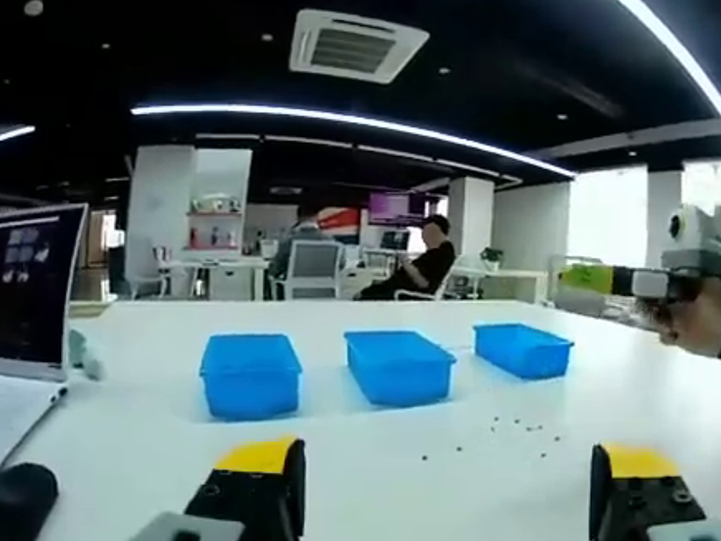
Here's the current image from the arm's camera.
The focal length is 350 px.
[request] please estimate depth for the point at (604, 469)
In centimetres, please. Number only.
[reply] 7
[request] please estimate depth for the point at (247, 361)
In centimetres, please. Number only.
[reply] 50
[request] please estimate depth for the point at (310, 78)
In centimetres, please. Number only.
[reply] 298
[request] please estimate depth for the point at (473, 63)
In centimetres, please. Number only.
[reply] 248
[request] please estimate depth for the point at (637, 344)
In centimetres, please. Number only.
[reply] 63
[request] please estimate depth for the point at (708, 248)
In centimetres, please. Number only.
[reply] 19
